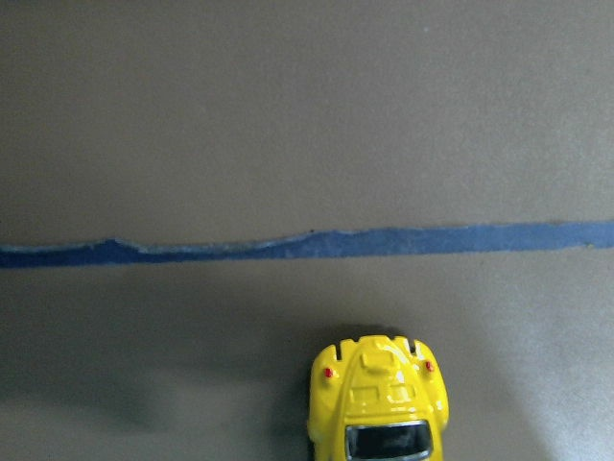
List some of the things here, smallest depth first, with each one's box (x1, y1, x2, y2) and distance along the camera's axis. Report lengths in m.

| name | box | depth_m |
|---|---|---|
| yellow toy car | [308, 335, 449, 461] | 0.134 |
| blue tape strip | [0, 221, 614, 268] | 0.150 |

